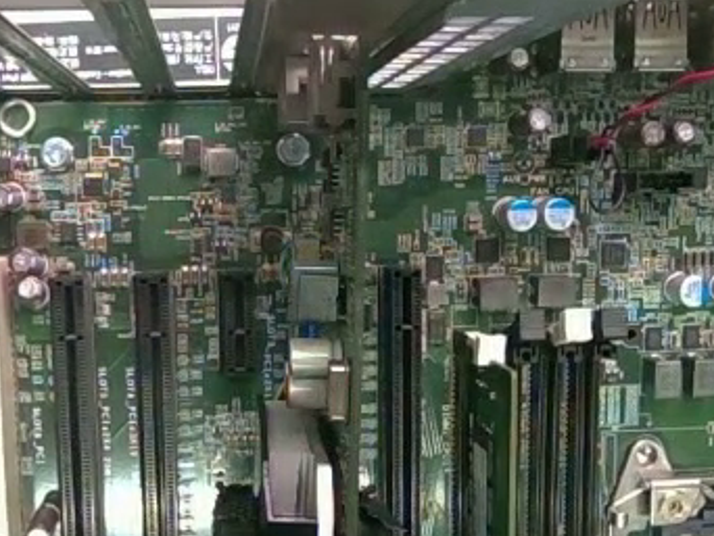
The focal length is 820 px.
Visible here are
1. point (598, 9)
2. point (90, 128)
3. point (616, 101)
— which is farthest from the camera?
point (616, 101)

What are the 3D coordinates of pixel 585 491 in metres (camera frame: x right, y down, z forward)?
(0.059, 0.059, 0.224)

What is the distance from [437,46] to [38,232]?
111 mm

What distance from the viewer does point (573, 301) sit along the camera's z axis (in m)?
0.217

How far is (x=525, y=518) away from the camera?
8.75 inches

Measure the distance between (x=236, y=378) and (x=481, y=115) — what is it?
9.1 cm

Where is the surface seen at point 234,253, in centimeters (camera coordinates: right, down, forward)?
(-3.1, -0.4, 20.4)

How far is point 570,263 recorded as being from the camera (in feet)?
0.721

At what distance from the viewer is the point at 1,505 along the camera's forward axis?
188 mm

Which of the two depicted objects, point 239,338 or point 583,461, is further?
point 583,461

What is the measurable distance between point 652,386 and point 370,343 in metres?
0.077

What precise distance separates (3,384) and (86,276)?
33 millimetres

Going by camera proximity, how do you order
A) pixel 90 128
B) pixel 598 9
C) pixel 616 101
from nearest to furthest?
pixel 598 9 → pixel 90 128 → pixel 616 101

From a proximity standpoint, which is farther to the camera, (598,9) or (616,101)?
(616,101)

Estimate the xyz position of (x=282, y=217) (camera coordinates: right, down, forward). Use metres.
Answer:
(-0.019, -0.013, 0.206)

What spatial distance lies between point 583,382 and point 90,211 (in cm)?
13.3

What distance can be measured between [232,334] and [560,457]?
93 millimetres

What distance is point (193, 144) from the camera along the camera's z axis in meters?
0.200

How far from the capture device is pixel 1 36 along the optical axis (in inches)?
4.73

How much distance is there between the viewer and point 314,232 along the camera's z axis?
20.7cm

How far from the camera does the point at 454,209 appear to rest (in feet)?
0.699

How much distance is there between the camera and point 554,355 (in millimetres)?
214
